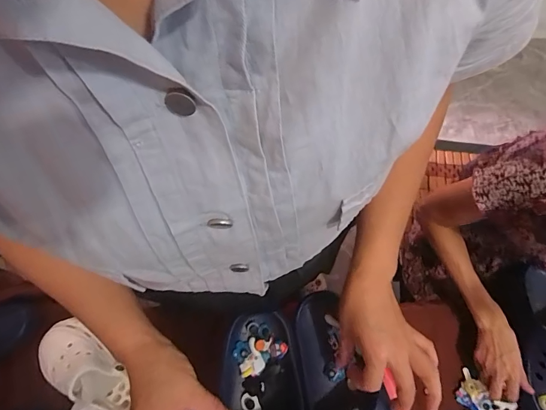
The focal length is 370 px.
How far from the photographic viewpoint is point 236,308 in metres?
0.56

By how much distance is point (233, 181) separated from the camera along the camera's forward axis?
0.678ft

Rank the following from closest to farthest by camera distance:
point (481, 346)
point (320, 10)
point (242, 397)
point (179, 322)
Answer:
point (320, 10)
point (242, 397)
point (179, 322)
point (481, 346)

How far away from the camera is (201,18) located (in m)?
0.14

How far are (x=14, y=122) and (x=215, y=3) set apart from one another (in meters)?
0.11

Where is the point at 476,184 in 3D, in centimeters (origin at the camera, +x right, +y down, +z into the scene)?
(31.1, -3.2, 55.1)

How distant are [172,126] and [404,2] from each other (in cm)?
12.7

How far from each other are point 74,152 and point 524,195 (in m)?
0.55

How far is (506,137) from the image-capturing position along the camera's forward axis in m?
1.56

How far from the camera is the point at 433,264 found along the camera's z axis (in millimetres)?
858

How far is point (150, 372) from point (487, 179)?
509 millimetres

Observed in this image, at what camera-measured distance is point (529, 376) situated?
0.66 meters

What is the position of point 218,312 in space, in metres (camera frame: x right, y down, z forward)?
(-0.079, 0.156, 0.550)

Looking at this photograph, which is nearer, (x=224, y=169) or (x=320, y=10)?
(x=320, y=10)

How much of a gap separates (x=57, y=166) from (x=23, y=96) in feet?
0.12

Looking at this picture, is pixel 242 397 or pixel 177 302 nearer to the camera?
pixel 242 397

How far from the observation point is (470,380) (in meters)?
0.70

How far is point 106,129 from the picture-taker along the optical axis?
0.18 metres

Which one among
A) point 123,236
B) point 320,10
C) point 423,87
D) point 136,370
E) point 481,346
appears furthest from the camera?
point 481,346

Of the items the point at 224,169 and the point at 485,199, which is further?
the point at 485,199

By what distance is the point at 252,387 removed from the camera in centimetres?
47.4

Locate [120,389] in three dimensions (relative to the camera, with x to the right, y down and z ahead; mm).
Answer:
(-280, 336, 699)

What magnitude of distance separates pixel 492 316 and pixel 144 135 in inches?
28.12
